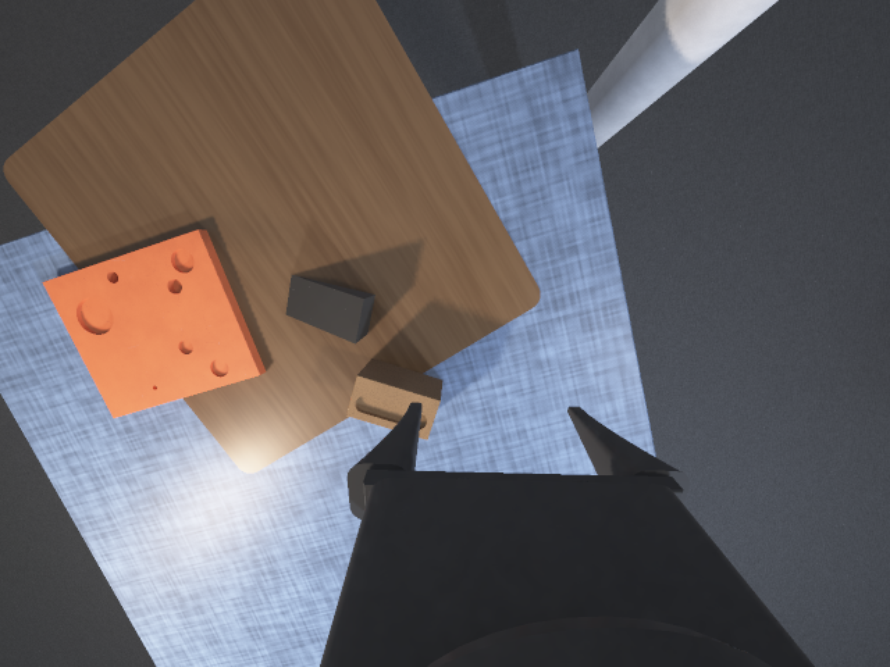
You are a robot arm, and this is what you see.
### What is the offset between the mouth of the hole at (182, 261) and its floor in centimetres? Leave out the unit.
0.5

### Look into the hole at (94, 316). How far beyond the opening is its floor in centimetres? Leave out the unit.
0.5

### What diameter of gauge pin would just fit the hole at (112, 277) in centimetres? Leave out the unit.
1.2

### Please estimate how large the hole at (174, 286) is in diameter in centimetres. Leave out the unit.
1.6

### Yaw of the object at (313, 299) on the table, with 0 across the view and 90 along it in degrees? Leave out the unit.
13

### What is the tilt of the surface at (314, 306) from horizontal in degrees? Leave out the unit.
27

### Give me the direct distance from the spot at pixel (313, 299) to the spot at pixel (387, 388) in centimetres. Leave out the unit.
12.1

